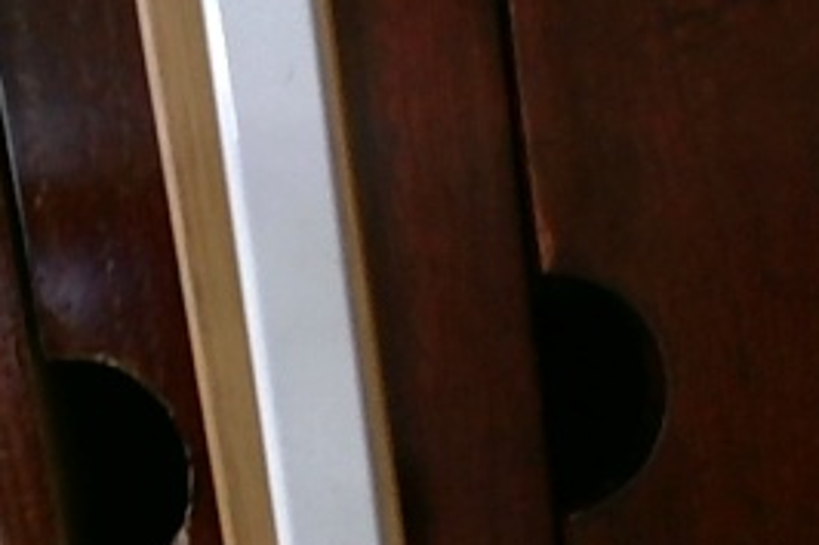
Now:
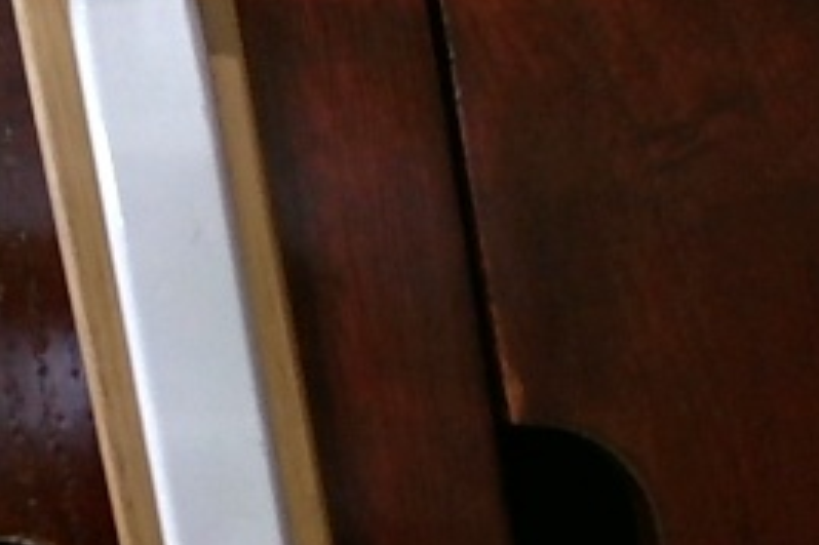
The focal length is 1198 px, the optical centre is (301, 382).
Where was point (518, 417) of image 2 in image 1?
[549, 266]
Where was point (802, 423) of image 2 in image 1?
[795, 283]
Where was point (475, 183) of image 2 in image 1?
[520, 54]
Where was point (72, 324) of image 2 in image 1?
[159, 167]
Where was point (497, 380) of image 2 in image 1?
[532, 233]
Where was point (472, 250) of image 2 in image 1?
[514, 115]
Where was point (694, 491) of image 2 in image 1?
[697, 339]
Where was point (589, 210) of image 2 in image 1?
[619, 83]
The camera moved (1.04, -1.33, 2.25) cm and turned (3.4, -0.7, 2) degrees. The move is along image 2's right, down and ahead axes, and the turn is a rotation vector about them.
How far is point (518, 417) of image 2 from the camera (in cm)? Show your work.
Same point in image 1: (549, 266)
Lens distortion: small
With the camera's turn undone = (549, 266) rotated by (-3.4, 0.7, -2) degrees = (560, 328)
Parallax in y = 328 - 417 = -89 px
Pixels from centre = 328 - 382 = -54 px
Depth = (focal length × move down - pixels from centre × move ahead) / parallax = (1198 × (-1.33) - (-54) × 2.25) / (-89) = (-1593.34 - (-121.5)) / (-89) = -1471.84 / (-89) = 16.5 cm
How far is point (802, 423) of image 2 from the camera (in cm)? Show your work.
Same point in image 1: (795, 283)
Lens distortion: small
With the camera's turn undone = (795, 283) rotated by (-3.4, 0.7, -2) degrees = (808, 337)
Parallax in y = 337 - 423 = -86 px
Pixels from centre = 337 - 382 = -45 px
Depth = (focal length × move down - pixels from centre × move ahead) / parallax = (1198 × (-1.33) - (-45) × 2.25) / (-86) = (-1593.34 - (-101.25)) / (-86) = -1492.09 / (-86) = 17.3 cm
